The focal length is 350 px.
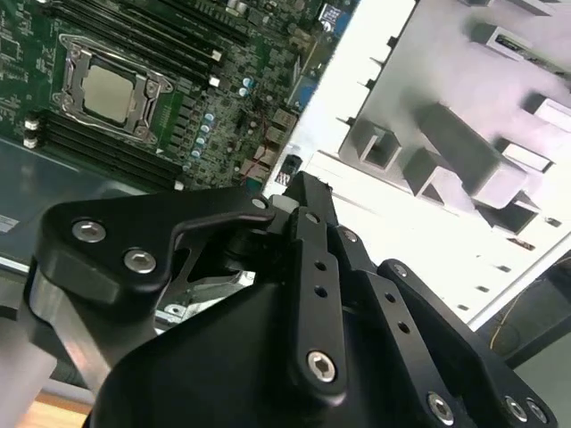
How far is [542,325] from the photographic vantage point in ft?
5.398

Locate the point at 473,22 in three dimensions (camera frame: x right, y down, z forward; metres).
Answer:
(0.161, -0.160, 0.297)

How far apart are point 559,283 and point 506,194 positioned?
1.556 m

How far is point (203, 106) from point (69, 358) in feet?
0.941

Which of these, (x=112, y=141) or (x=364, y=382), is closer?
(x=364, y=382)

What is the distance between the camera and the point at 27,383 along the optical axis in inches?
15.12

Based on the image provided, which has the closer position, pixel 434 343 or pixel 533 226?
pixel 434 343

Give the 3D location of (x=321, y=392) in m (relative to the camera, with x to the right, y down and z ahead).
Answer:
(0.006, 0.031, 0.061)

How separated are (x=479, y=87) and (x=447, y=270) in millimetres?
232

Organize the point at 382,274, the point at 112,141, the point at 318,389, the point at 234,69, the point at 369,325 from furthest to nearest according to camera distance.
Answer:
the point at 112,141 → the point at 234,69 → the point at 382,274 → the point at 369,325 → the point at 318,389

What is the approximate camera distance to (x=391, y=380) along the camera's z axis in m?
0.074

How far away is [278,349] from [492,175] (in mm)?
207

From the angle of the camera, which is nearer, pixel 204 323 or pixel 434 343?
pixel 204 323

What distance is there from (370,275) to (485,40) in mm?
281

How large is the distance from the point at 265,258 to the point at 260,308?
0.111 ft

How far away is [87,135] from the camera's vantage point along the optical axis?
0.352 meters

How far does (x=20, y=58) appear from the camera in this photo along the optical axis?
31.6 cm

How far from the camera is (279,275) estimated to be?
0.105m

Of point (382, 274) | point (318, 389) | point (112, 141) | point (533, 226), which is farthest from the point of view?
point (533, 226)

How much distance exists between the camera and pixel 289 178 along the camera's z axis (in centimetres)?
20.4

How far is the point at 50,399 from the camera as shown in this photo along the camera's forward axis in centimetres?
86.9

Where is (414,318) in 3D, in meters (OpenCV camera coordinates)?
(0.040, 0.033, 0.108)

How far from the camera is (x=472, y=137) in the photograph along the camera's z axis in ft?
0.867
